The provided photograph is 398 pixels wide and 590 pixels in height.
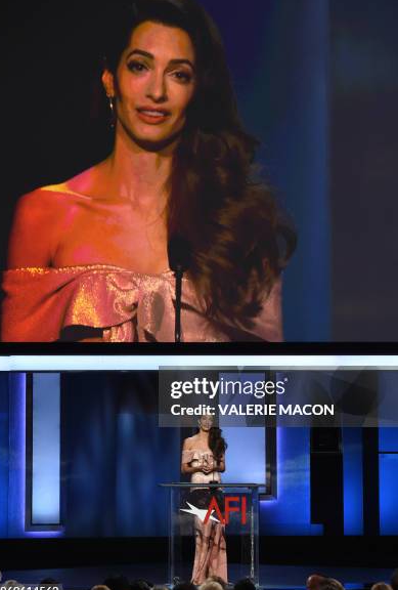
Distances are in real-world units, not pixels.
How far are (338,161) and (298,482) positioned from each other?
425 cm

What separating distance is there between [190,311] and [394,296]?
1.42 metres

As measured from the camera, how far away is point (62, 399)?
2099 cm

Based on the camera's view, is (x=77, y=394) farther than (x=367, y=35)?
Yes

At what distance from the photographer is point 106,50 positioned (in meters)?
17.8

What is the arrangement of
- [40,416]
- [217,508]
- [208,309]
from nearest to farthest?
[217,508]
[208,309]
[40,416]

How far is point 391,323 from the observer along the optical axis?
57.8 ft

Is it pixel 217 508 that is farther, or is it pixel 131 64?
pixel 131 64

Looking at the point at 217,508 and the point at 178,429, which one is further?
the point at 178,429

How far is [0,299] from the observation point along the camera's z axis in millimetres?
17503

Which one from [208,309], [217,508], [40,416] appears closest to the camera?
[217,508]

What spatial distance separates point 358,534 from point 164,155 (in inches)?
170

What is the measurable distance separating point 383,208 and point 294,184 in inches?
25.5

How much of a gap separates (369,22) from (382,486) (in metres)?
4.81

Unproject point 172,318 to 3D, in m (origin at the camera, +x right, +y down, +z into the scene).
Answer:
(-0.18, 0.16, 17.59)

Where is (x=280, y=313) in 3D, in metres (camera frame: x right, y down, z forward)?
(0.57, 0.13, 17.58)

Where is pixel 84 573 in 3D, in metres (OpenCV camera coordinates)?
(-0.83, 2.02, 18.43)

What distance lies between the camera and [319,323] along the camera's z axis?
57.7 feet

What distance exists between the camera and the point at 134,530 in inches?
826

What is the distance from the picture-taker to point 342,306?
57.9ft

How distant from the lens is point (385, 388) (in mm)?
18045

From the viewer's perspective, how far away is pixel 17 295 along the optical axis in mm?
17518
